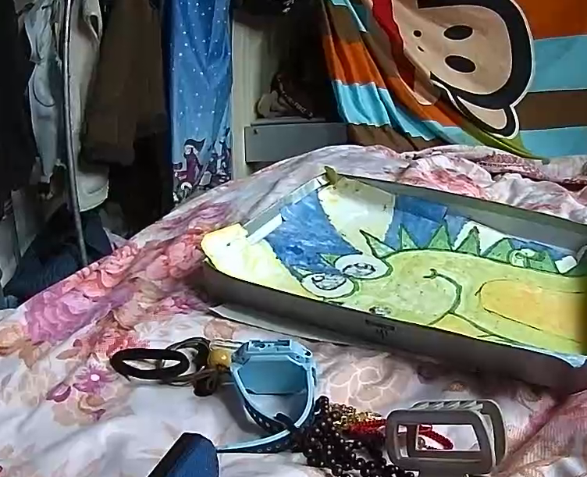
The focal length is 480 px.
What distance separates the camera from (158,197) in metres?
1.48

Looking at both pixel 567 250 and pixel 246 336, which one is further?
pixel 567 250

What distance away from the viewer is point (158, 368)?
347 mm

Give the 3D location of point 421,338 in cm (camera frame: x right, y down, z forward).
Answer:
(9.3, 7.3, 33.6)

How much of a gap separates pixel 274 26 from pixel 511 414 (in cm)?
168.8

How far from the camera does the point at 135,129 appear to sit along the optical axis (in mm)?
1181

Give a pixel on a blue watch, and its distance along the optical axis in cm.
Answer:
(276, 379), 30.9 cm

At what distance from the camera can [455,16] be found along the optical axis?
1.56 meters

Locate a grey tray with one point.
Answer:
(413,340)

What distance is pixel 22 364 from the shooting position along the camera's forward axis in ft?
1.12

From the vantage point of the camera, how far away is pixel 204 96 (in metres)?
1.32

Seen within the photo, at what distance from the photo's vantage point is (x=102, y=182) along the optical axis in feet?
3.95

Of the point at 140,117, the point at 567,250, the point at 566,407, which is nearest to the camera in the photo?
the point at 566,407

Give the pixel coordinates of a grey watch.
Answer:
(444,446)

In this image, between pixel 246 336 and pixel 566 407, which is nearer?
pixel 566 407

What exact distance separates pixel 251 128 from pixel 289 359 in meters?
1.47

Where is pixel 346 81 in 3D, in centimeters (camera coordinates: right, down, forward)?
(14.5, -49.1, 144.2)

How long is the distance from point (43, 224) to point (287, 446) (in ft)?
4.63

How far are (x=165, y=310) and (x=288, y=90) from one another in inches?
55.09

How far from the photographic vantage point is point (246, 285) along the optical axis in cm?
41.0

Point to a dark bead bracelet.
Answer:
[354, 461]
